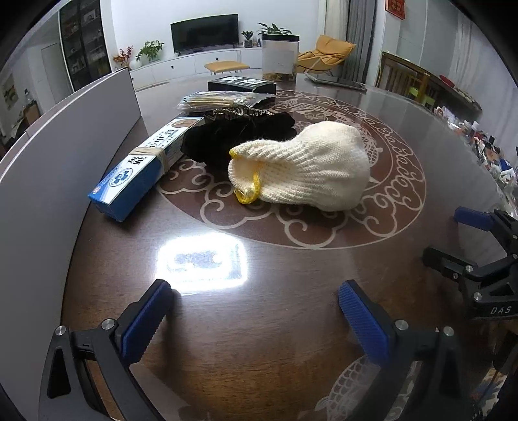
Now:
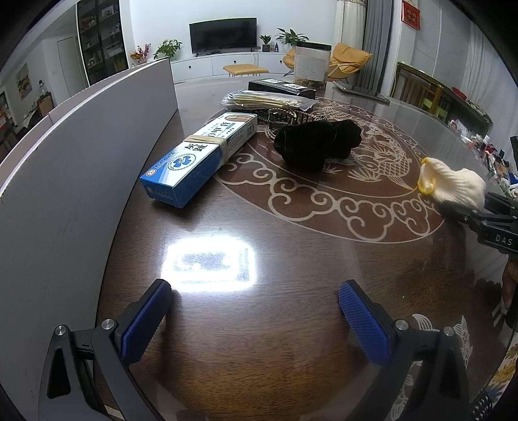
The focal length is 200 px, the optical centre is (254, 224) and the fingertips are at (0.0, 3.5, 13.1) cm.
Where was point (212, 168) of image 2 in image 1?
[150, 180]
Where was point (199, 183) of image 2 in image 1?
[137, 196]
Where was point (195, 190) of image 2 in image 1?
[133, 204]
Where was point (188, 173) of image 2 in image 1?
[123, 189]
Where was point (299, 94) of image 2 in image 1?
[255, 89]
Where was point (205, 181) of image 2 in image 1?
[144, 193]
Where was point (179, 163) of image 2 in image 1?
[118, 178]
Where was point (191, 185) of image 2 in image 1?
[128, 200]
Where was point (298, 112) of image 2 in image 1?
[244, 109]
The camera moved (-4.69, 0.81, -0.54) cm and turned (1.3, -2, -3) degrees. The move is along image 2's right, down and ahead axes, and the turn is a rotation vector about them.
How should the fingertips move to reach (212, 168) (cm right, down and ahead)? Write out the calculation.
Same point in image 1: (150, 180)
Lens distortion: too large to triangulate
Depth ~ 16.5 cm
Right of the camera ~ -3.6 cm
Down from the camera ~ -4.8 cm
From the fingertips = (right, down, depth) - fingertips = (-3.6, -4.8, 16.5) - (0.0, 3.5, 13.1) = (-3.6, -8.3, 3.4) cm
Between the fingers? no
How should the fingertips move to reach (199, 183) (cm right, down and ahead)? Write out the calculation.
Same point in image 1: (137, 196)
Lens distortion: too large to triangulate
Depth ~ 15.5 cm
Right of the camera ~ -4.4 cm
Down from the camera ~ -3.4 cm
From the fingertips = (right, down, depth) - fingertips = (-4.4, -3.4, 15.5) - (0.0, 3.5, 13.1) = (-4.4, -6.9, 2.4) cm
Between the fingers? no
